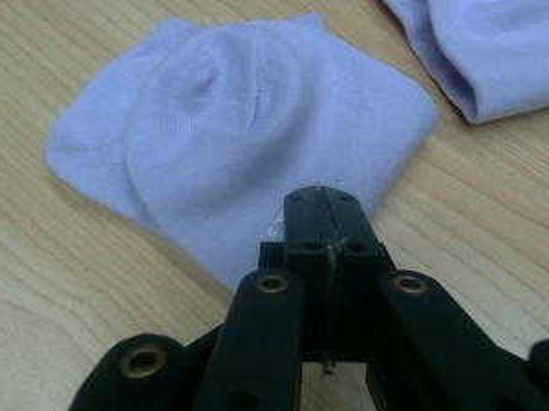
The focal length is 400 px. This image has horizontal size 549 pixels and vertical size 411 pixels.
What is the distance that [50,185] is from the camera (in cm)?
11.8

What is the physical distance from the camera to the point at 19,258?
0.11m

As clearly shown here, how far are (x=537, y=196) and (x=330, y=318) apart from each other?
3.69 inches

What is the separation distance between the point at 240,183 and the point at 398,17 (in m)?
0.12

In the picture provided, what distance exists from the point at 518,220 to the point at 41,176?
147mm

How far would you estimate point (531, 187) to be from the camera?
0.13m

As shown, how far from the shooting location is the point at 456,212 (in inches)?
4.83

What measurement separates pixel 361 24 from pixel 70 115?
11.4 cm

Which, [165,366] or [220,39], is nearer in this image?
[165,366]

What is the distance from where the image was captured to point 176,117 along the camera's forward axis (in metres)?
0.10

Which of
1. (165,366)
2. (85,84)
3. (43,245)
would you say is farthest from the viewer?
(85,84)

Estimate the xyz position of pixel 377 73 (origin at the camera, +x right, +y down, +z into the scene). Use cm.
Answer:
(2.8, -3.6, 10.9)

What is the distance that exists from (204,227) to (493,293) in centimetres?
8.3

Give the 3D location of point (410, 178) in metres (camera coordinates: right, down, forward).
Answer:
(0.044, -0.009, 0.127)

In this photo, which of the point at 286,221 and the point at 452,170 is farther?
the point at 452,170

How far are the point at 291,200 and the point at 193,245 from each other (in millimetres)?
26

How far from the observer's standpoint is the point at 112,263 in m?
0.11

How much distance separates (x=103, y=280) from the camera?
0.11 metres

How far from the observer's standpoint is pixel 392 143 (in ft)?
0.33

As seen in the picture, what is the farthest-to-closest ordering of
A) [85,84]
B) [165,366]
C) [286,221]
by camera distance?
[85,84] > [286,221] > [165,366]

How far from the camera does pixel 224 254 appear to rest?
9.2cm

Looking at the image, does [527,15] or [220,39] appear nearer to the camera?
[220,39]

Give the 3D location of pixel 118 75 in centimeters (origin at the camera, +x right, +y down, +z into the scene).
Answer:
(-5.0, -4.2, 12.7)
